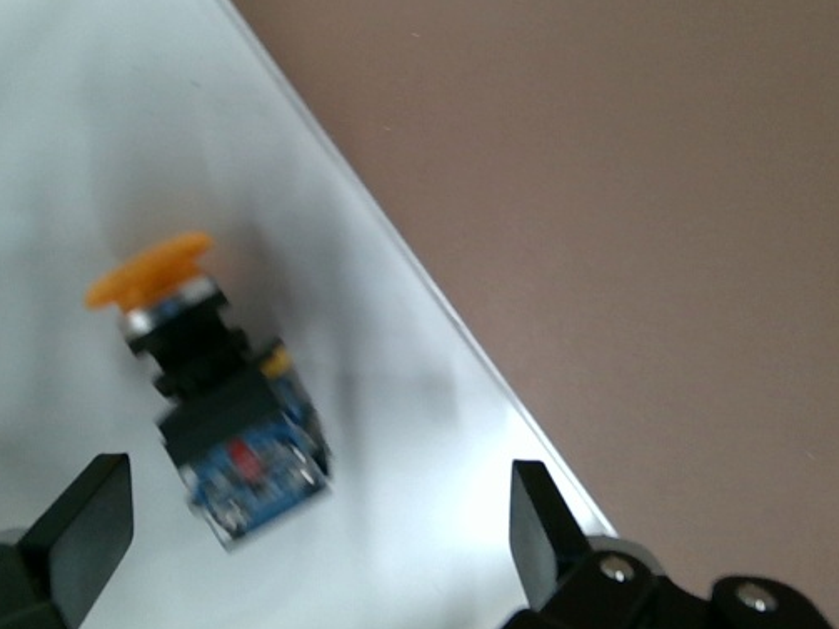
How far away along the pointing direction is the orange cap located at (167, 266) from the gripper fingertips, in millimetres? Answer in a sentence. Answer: Depth-wise, along the approach, the orange cap located at (167, 266) lies in front of the fingers by 25 millimetres.
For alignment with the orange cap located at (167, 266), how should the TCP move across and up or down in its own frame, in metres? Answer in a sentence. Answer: In gripper coordinates, pointing the fingers straight at the orange cap located at (167, 266) calls for a shift of 0.05 metres to the left and 0.05 metres up.
